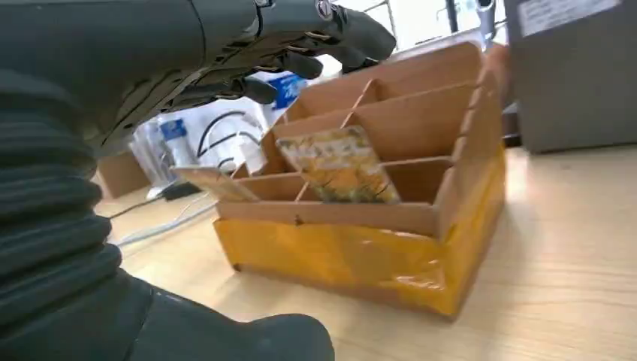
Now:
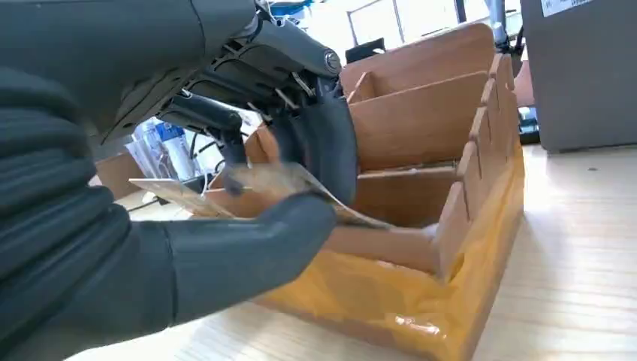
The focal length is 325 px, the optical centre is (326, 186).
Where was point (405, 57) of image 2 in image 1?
[405, 67]
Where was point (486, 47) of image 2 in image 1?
[474, 63]
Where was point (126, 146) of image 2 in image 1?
[128, 145]
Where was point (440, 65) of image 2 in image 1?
[436, 75]
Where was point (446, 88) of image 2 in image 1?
[441, 94]
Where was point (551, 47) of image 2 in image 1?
[530, 62]
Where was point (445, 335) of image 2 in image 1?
[441, 288]
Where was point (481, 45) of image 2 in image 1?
[469, 61]
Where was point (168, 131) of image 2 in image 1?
[172, 131]
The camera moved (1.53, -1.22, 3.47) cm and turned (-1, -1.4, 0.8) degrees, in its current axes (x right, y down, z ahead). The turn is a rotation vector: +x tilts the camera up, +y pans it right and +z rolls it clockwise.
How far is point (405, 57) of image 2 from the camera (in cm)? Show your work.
In image 1: (405, 67)
Lens distortion: small
Corrected for the turn = (405, 67) rotated by (1, 1.4, -0.8) degrees = (412, 59)
Disparity in x = 412 − 405 = 7 px, too small to triangulate
Estimated depth ≈ 23.5 cm
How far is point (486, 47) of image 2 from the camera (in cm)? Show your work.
In image 1: (474, 63)
Lens distortion: small
Corrected for the turn = (474, 63) rotated by (1, 1.4, -0.8) degrees = (483, 53)
Disparity in y = 53 − 47 = 6 px, too small to triangulate
Estimated depth ≈ 20.4 cm
